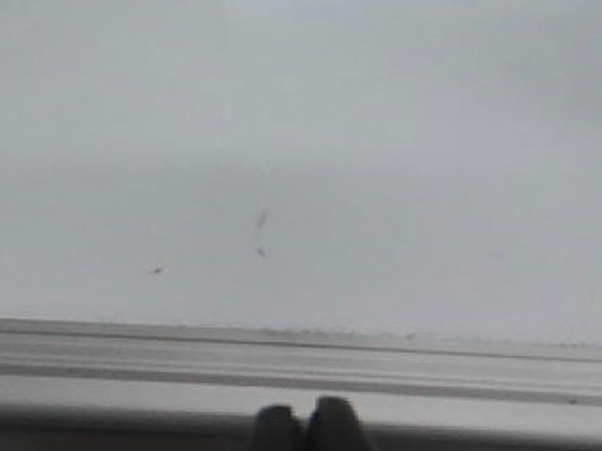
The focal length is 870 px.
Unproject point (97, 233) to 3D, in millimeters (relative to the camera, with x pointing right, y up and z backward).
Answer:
(-44, -2, -191)

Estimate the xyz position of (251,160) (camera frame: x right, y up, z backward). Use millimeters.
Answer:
(-11, 14, -192)

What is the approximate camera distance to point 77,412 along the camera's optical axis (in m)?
0.181

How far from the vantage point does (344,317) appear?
7.18 inches

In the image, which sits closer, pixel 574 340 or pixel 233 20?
pixel 574 340

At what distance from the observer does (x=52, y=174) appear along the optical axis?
0.638 ft

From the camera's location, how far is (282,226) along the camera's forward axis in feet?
0.617

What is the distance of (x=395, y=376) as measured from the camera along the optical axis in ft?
0.581

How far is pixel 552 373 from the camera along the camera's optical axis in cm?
17.5

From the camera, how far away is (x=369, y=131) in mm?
192

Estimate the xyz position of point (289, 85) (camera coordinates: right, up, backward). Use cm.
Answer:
(-0.3, 3.1, -19.5)

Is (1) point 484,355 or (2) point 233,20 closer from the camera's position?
(1) point 484,355

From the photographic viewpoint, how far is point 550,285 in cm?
18.1

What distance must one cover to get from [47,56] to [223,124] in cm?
4.3

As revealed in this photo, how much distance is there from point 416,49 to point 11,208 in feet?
0.315

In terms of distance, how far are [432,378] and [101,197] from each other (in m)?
0.081

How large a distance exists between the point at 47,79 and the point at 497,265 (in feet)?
0.353

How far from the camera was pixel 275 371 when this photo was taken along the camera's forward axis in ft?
0.587
